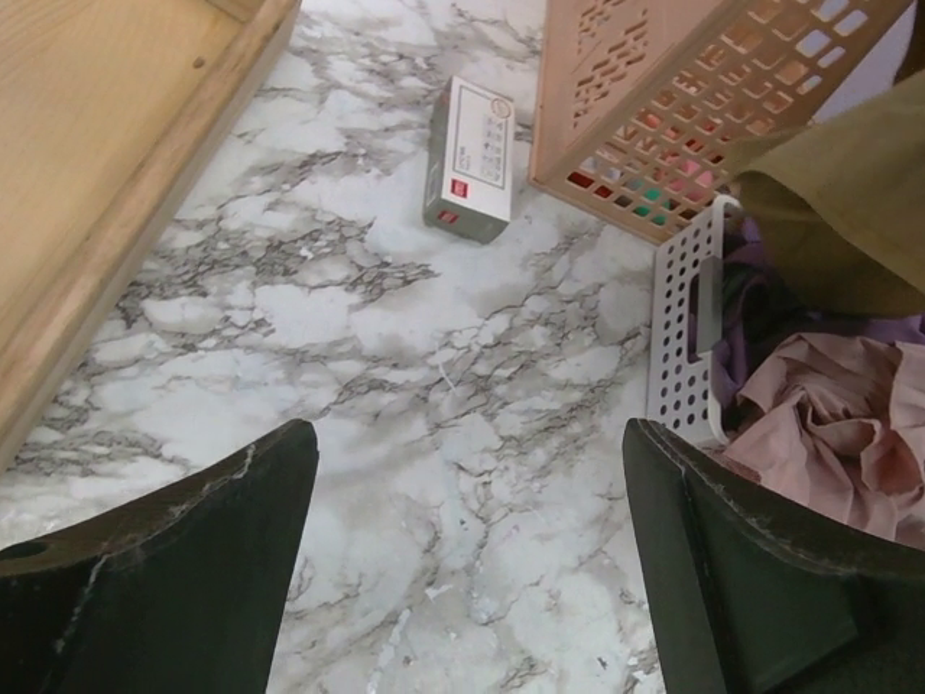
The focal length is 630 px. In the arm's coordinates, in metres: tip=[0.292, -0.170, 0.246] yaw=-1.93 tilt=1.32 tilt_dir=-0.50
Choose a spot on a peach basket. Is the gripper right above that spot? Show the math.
Peach basket: at (665, 103)
Where the gripper would land: (273, 539)
Error right in the image ≈ 0.195 m
Error up in the image ≈ 0.287 m
Image right, in the arm's axes = (cos(yaw), sin(yaw)) = (cos(-1.93), sin(-1.93)) = (-0.352, -0.936)
Image up, in the arm's axes = (-sin(yaw), cos(yaw)) = (0.936, -0.352)
Move = error right · image right + error up · image up = 0.195 · (-0.352, -0.936) + 0.287 · (0.936, -0.352) = (0.200, -0.284) m
New position = tip + move = (0.292, -0.170) + (0.200, -0.284) = (0.492, -0.454) m
Length of the move = √(0.200² + (-0.284)²) = 0.347 m
Lined up (within 0.02 m)? 0.347 ≥ 0.02, so no
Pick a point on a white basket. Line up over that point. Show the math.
White basket: at (684, 310)
Where the gripper would land: (273, 539)
Error right in the image ≈ 0.275 m
Error up in the image ≈ 0.183 m
Image right, in the arm's axes = (cos(yaw), sin(yaw)) = (cos(-1.93), sin(-1.93)) = (-0.352, -0.936)
Image up, in the arm's axes = (-sin(yaw), cos(yaw)) = (0.936, -0.352)
Move = error right · image right + error up · image up = 0.275 · (-0.352, -0.936) + 0.183 · (0.936, -0.352) = (0.074, -0.322) m
New position = tip + move = (0.292, -0.170) + (0.074, -0.322) = (0.366, -0.492) m
Length of the move = √(0.074² + (-0.322)²) = 0.330 m
Lined up before moving (within 0.02 m)? 0.330 ≥ 0.02, so no
